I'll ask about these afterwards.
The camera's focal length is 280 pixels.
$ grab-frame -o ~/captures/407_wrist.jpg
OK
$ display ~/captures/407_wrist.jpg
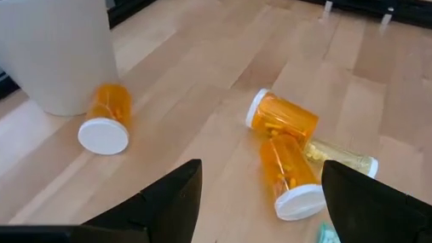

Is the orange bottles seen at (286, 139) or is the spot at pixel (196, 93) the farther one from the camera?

spot at pixel (196, 93)

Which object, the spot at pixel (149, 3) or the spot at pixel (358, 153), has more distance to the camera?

spot at pixel (149, 3)

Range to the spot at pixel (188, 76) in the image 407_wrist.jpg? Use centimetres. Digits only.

38.5

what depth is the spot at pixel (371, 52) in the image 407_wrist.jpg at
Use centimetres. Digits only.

42.6

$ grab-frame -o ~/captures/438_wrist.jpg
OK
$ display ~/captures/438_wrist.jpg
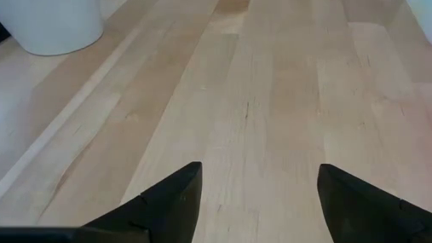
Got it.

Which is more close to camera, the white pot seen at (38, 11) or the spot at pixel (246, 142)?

spot at pixel (246, 142)

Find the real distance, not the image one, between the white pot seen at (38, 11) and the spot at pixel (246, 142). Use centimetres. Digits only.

25.2

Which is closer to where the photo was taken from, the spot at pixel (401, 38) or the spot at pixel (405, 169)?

spot at pixel (405, 169)

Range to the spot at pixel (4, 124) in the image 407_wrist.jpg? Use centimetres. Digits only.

32.7

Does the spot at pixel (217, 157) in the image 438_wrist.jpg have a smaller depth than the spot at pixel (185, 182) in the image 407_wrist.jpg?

no

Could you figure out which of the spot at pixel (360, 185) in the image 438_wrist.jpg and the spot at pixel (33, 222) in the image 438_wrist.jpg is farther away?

spot at pixel (33, 222) in the image 438_wrist.jpg

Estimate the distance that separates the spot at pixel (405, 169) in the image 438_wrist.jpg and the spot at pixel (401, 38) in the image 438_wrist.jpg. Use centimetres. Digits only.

22.1

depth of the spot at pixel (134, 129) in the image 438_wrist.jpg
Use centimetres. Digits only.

24.2

